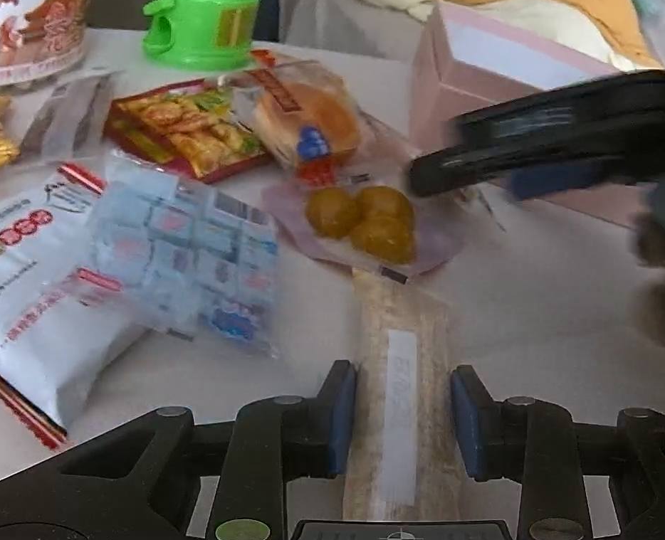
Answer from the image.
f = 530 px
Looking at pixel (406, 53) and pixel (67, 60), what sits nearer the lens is pixel (67, 60).
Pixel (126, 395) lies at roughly 15 cm from the camera.
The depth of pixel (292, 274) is 21 cm.
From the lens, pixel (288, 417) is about 10 cm away.
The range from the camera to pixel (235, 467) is 8 cm.
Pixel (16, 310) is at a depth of 14 cm.
